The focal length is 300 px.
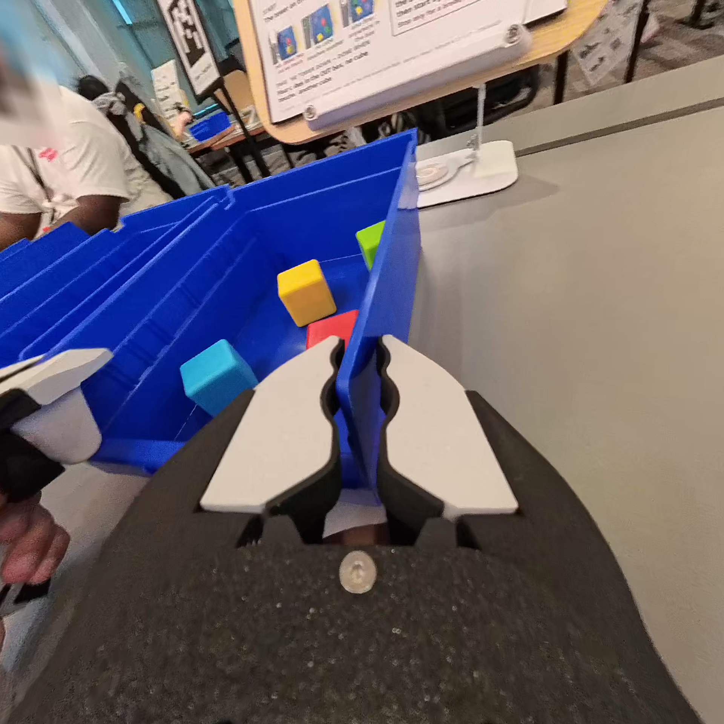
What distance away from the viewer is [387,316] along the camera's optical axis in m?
0.161

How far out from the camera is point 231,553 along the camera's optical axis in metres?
0.052

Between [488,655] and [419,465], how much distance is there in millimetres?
34

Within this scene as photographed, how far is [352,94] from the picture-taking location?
297mm

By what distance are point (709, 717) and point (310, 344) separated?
22.1 centimetres

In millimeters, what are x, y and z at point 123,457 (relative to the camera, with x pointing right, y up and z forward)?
(-143, -57, 182)

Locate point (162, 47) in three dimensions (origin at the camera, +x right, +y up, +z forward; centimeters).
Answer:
(-310.4, 489.5, 473.1)

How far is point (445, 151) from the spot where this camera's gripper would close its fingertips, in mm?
520

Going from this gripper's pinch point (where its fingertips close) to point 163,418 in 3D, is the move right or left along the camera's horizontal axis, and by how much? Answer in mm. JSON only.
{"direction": "left", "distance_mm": 158}

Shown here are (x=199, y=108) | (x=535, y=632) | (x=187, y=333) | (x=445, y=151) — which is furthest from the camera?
(x=199, y=108)

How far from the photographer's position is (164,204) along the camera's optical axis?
0.420 m

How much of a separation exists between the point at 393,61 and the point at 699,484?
0.392 meters

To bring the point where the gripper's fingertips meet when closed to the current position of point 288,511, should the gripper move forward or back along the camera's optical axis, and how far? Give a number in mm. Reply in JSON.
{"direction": "back", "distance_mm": 78}

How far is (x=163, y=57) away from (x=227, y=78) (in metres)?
4.323

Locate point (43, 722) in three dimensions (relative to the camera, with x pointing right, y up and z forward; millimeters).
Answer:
(-40, -45, 38)

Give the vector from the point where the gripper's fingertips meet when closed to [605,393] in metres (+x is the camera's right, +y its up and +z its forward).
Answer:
(0.136, -0.027, 0.026)

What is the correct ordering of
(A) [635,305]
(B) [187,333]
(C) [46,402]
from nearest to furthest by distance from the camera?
(C) [46,402], (A) [635,305], (B) [187,333]

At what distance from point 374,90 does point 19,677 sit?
492 mm

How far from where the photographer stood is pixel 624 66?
2.508 meters

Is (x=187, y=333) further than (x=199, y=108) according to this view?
No

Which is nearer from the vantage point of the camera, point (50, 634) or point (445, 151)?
point (50, 634)

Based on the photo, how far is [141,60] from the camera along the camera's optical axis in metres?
4.530

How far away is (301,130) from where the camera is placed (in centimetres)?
34.4

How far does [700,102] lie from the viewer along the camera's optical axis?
0.345m

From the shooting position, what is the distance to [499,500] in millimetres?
64

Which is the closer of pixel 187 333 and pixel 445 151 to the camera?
pixel 187 333

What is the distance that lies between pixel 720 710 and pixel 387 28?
18.44 inches
